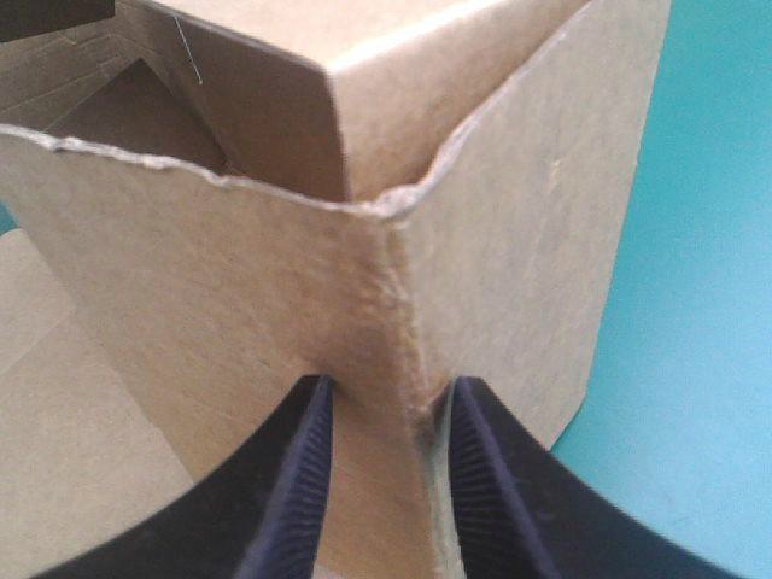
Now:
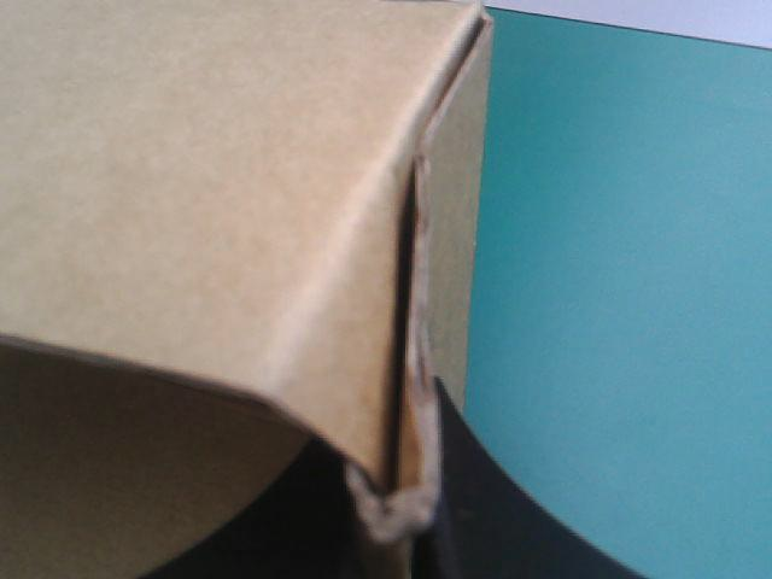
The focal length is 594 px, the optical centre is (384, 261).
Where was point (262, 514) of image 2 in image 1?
on the gripper
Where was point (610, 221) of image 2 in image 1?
out of view
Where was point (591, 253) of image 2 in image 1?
out of view
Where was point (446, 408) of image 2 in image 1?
on the gripper
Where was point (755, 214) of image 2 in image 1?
out of view
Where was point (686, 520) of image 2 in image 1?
out of view
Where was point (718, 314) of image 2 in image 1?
out of view
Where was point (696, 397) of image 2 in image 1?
out of view
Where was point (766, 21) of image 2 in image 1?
out of view
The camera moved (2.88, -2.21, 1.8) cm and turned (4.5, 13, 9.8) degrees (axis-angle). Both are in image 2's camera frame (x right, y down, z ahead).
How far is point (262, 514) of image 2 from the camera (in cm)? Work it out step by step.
In image 1: it moves with the camera, so can't triangulate
Estimated depth ≈ 7.2 cm
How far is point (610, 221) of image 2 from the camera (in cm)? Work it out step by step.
In image 1: out of view, so can't triangulate
Estimated depth ≈ 29.4 cm
